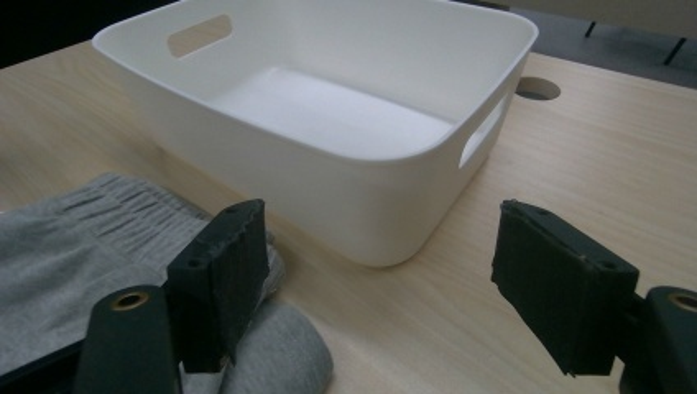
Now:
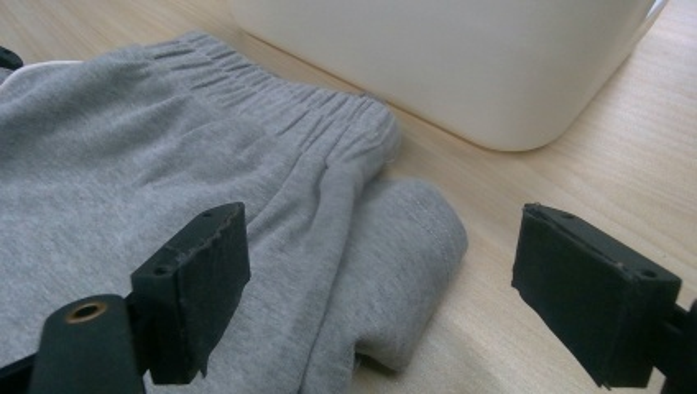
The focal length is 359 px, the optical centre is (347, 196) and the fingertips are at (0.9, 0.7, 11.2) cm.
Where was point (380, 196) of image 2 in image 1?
[259, 328]
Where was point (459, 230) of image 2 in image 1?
[323, 354]
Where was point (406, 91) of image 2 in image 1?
[293, 217]
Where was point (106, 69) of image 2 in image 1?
[14, 228]
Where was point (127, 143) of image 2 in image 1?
[34, 291]
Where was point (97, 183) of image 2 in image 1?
[4, 329]
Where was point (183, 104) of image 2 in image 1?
[88, 253]
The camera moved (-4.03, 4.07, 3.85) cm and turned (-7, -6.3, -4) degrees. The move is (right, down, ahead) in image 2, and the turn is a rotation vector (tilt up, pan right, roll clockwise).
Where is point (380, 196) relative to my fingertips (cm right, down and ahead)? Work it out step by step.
Same point in image 1: (259, 328)
Lens distortion: small
Corrected for the turn = (259, 328) rotated by (7, 6.3, 4) degrees = (295, 273)
Disparity in x = 295 - 380 = -85 px
Pixels from centre = 295 - 347 = -52 px
Depth = (focal length × move right - pixels from centre × move ahead) / disparity = (359 × (-4.03) - (-52) × 3.85) / (-85) = (-1446.77 - (-200.2)) / (-85) = -1246.57 / (-85) = 14.7 cm
Right of the camera = (x - centre x) × depth / focal length = (380 - 347) × 14.7 / 359 = 1.4 cm
Down from the camera = (y - centre y) × depth / focal length = (196 - 196) × 14.7 / 359 = 0.0 cm
From the fingertips = (right, down, depth) - fingertips = (1.4, 0.0, 14.7) - (0.9, 0.7, 11.2) = (0.5, -0.7, 3.5) cm
Is that point where the fingertips would close? no
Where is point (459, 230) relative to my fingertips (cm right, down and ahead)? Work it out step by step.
Same point in image 1: (323, 354)
Lens distortion: small
Corrected for the turn = (323, 354) rotated by (7, 6.3, 4) degrees = (354, 303)
Disparity in x = 354 - 459 = -105 px
Pixels from centre = 354 - 347 = 7 px
Depth = (focal length × move right - pixels from centre × move ahead) / disparity = (359 × (-4.03) - 7 × 3.85) / (-105) = (-1446.77 - 26.95) / (-105) = -1473.72 / (-105) = 14.0 cm
Right of the camera = (x - centre x) × depth / focal length = (459 - 347) × 14.0 / 359 = 4.4 cm
Down from the camera = (y - centre y) × depth / focal length = (230 - 196) × 14.0 / 359 = 1.3 cm
From the fingertips = (right, down, depth) - fingertips = (4.4, 1.3, 14.0) - (0.9, 0.7, 11.2) = (3.5, 0.6, 2.8) cm
Is that point where the fingertips would close? no
